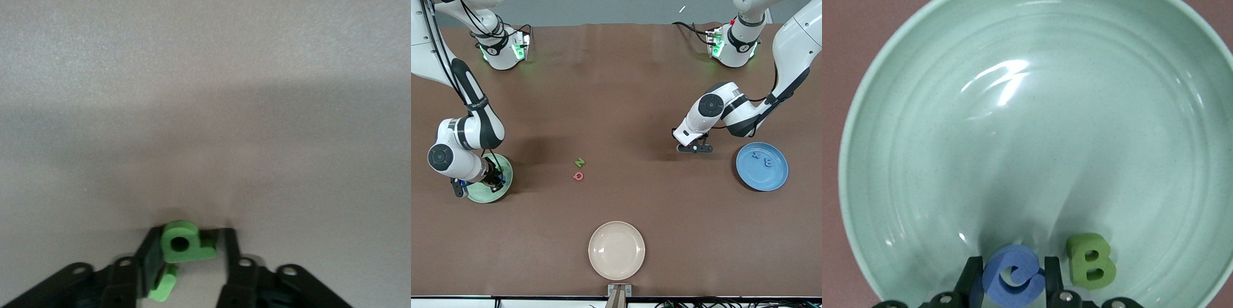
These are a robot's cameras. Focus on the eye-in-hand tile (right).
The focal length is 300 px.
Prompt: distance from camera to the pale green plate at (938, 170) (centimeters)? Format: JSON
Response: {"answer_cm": 15.6}

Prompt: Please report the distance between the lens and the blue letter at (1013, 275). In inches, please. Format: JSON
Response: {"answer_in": 5.8}

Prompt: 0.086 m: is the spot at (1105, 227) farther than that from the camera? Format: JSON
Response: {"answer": true}

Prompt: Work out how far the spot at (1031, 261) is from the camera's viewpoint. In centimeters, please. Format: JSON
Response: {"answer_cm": 14.8}

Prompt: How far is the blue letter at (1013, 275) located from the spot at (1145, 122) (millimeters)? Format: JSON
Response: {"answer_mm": 105}

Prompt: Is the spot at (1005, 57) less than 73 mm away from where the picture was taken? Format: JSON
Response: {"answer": false}

